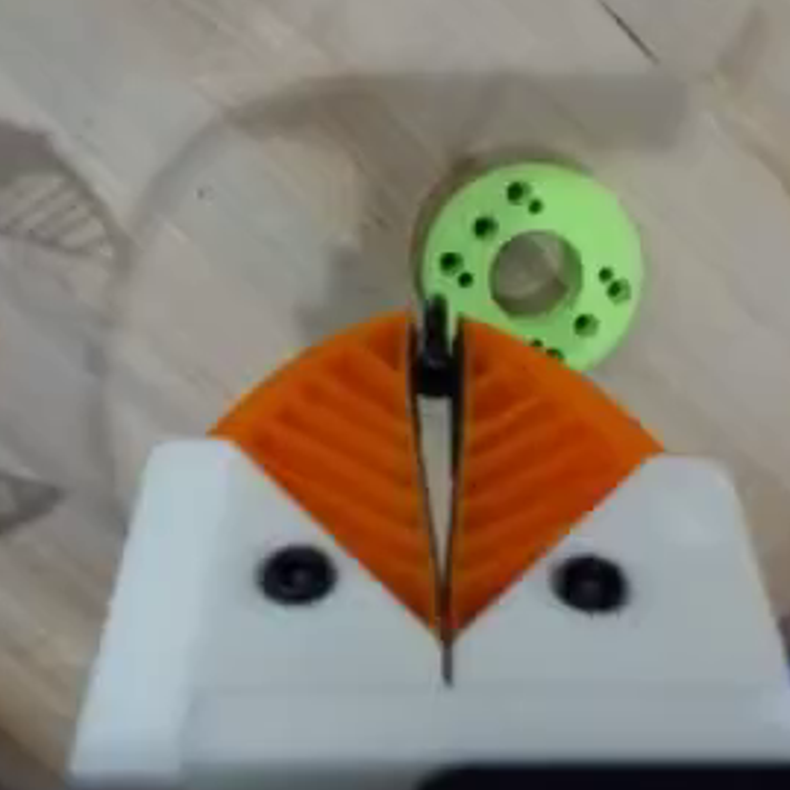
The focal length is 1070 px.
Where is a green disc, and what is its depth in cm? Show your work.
Pixel: (530, 268)
Opposite edges: (442, 210), (638, 296)
Span in the image = sqrt((638 - 442)^2 + (296 - 210)^2) = 214 px
Real span: about 8.7 cm
Depth = focal length * real span / span in the image = 1070 * 8.7 / 214 = 43.5 cm
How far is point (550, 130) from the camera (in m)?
0.439
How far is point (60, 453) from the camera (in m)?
0.441
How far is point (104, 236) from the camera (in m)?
0.428
